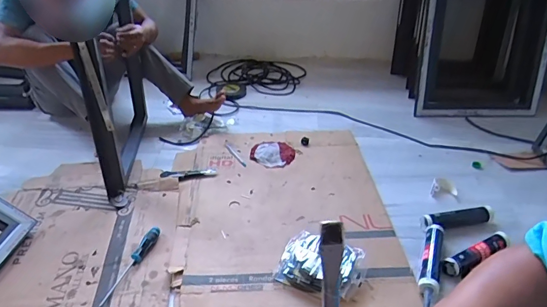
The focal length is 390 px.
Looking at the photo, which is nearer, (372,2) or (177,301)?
(177,301)

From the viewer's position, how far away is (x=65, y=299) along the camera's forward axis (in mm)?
938

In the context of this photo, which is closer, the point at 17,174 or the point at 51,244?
the point at 51,244

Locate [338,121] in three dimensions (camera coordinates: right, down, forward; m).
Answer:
(0.274, -0.135, 1.633)

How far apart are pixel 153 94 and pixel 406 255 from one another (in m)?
1.179

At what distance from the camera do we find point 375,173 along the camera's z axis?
1336 millimetres

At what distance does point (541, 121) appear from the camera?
5.106 ft

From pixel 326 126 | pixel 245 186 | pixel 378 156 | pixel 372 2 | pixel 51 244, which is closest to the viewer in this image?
pixel 51 244

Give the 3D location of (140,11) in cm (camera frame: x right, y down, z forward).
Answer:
(-53.2, -56.9, 156.1)

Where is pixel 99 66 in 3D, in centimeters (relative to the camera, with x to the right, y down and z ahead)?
(-45.3, -22.7, 101.3)

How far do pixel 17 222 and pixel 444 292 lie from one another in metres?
1.146

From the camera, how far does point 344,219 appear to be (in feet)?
3.810

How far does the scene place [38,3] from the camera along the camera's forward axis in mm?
1228

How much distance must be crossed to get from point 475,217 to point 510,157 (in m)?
0.413

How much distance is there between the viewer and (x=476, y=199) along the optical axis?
4.112 ft

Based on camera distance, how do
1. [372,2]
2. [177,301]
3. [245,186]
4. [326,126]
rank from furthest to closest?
[372,2] → [326,126] → [245,186] → [177,301]

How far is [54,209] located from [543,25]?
79.27 inches

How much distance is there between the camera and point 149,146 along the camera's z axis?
1.480m

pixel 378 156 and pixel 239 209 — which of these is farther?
pixel 378 156

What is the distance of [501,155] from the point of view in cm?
142.3

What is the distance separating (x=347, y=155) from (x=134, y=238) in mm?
771

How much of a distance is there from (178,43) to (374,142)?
4.240 ft

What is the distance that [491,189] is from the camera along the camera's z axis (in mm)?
1273
